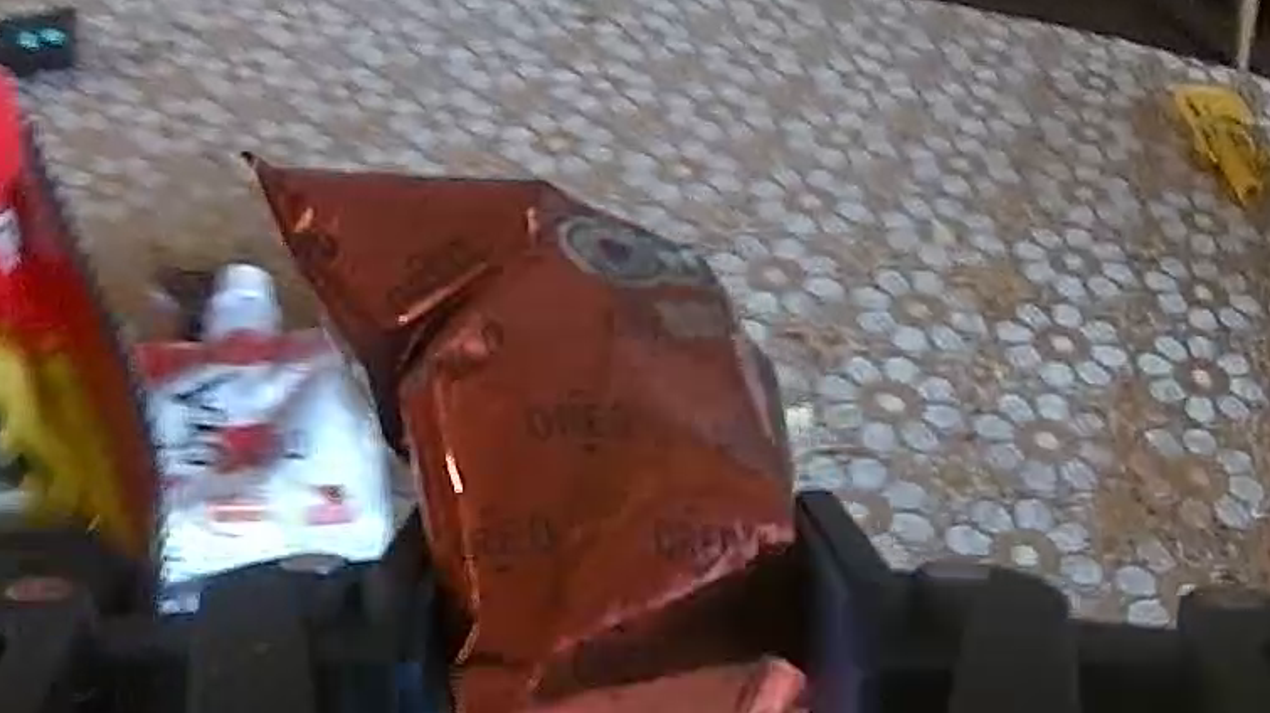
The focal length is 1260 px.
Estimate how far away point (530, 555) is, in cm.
10.8
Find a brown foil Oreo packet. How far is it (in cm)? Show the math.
Position in the image: (576, 392)
Endpoints: (420, 503), (775, 390)
Span in pixels = sqrt((775 - 420)**2 + (503 - 390)**2) = 373 px
True span ~ 3.7 cm
Depth = focal length * true span / span in pixels = 1260 * 3.7 / 373 = 12.5 cm
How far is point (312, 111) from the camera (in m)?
0.491
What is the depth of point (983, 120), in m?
0.500
